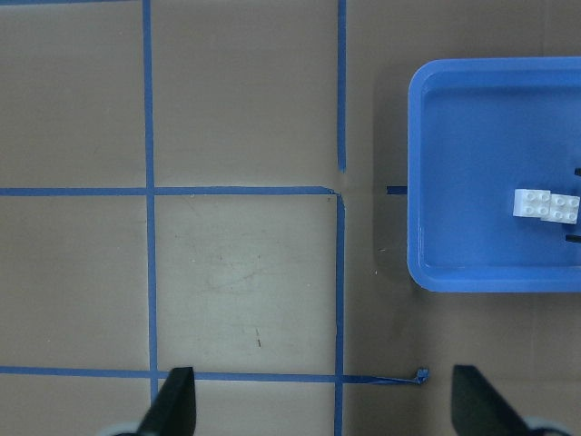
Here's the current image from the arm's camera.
Operator: left or right to line up w/ the block located at (531, 202)?
Robot: right
Operator: From the tips of the fingers, how far forward along the approach axis is the block located at (531, 202) (cm)?
Robot: 33.9
